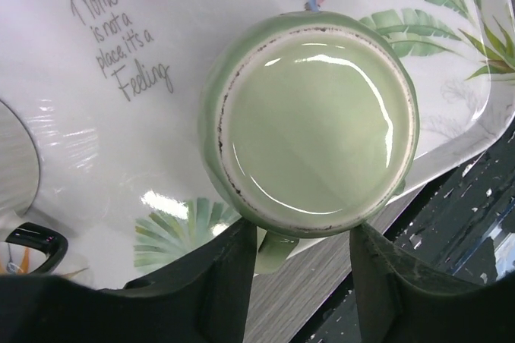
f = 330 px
**After a quarter turn to the left, which edge would the tray seen at (127, 197) be closer to, the bottom or top?**
bottom

**Within the frame, could more equal-width items be lined up side by side to the right of the tray seen at (127, 197) than to its left?**
yes

